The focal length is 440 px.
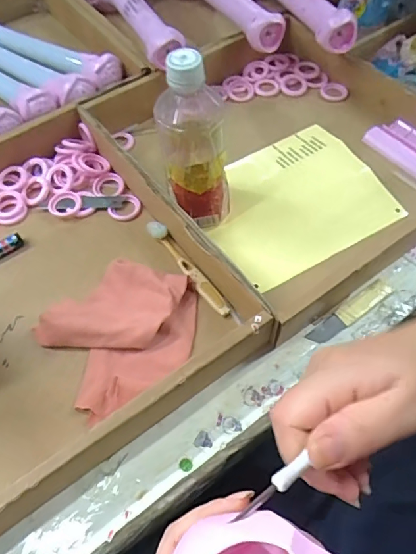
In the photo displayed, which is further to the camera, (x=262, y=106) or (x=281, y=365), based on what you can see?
(x=262, y=106)

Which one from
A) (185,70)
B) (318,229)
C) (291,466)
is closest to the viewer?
(291,466)

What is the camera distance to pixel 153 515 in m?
0.348

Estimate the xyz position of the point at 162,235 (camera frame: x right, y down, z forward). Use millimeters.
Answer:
(-49, -45, 478)

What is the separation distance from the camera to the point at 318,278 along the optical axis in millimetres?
417

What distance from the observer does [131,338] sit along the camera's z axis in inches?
15.96

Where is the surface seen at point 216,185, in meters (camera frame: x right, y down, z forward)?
(0.008, -0.092, 0.437)

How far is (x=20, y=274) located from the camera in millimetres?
467

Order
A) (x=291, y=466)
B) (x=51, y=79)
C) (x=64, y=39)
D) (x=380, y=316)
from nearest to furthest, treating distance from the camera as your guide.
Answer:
(x=291, y=466), (x=380, y=316), (x=51, y=79), (x=64, y=39)

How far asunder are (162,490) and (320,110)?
50.4 centimetres

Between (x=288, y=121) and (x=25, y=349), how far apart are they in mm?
426

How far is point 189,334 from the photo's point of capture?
16.38 inches

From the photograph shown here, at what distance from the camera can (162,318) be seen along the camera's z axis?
40.9 cm

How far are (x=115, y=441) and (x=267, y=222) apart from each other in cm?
28.2

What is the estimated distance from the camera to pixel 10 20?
750mm

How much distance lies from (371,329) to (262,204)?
0.182 metres

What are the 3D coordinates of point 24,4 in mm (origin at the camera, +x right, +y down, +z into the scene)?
(-306, -455, 731)

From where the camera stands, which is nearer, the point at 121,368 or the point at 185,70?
the point at 185,70

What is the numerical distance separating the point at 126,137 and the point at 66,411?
0.356m

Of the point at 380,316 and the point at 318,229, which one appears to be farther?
the point at 318,229

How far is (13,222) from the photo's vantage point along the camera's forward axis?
49.9cm

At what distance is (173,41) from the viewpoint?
52.2 cm

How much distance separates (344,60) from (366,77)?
0.039 meters
